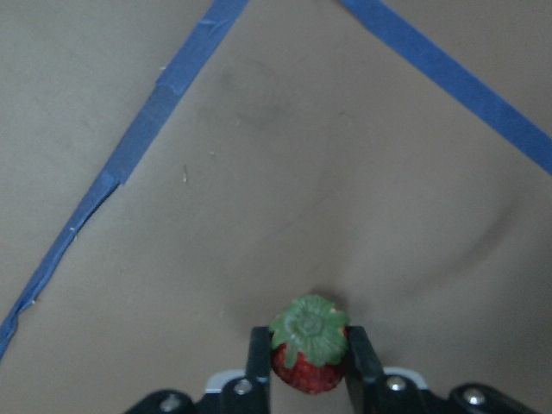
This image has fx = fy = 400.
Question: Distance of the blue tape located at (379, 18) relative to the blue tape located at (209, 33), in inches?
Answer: 2.4 inches

